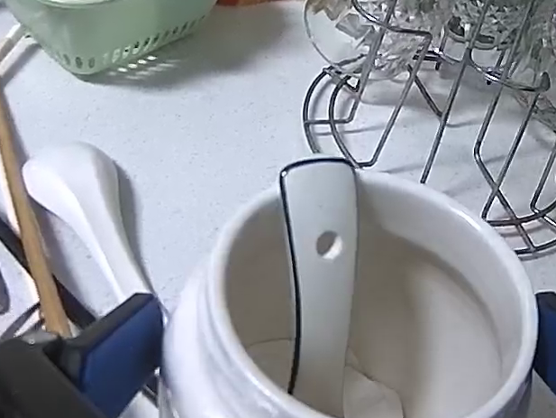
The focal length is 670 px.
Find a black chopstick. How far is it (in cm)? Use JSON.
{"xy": [7, 240], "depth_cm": 25.7}
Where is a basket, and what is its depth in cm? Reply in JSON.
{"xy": [103, 32], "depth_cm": 32.4}
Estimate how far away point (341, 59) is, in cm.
41.3
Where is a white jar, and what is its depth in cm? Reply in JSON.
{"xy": [443, 321], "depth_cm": 14.2}
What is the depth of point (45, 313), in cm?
22.7
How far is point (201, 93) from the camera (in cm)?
36.5
